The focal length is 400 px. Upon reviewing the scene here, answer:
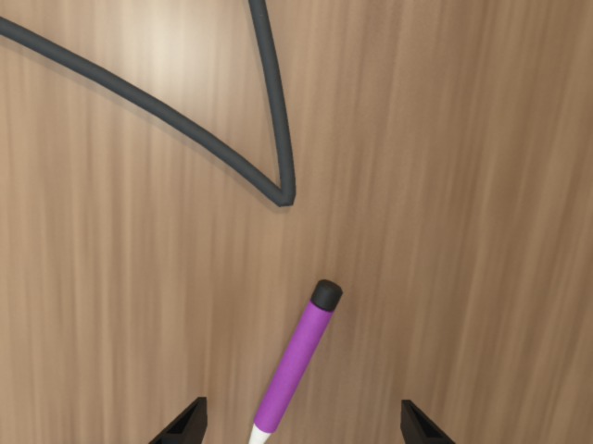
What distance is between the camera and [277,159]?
14.7 centimetres

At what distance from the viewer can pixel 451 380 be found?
0.165 metres

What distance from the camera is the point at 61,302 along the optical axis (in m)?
0.158

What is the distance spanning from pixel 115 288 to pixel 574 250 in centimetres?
18.0

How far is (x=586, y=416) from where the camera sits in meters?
0.168

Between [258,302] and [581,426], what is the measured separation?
0.487 feet

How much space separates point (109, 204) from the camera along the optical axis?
0.150 metres

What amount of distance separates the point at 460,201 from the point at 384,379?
0.079 meters

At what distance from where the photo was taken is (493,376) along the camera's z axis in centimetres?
16.5

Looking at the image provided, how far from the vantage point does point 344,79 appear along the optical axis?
141mm

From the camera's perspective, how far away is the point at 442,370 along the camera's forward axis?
6.46 inches

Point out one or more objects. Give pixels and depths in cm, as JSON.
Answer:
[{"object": "pen", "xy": [296, 359], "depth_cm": 15.2}]

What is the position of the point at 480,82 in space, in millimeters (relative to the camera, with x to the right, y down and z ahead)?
(65, -50, 141)

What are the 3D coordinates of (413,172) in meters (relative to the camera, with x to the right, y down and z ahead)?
(0.044, -0.018, 0.147)

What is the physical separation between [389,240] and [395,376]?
5.9cm
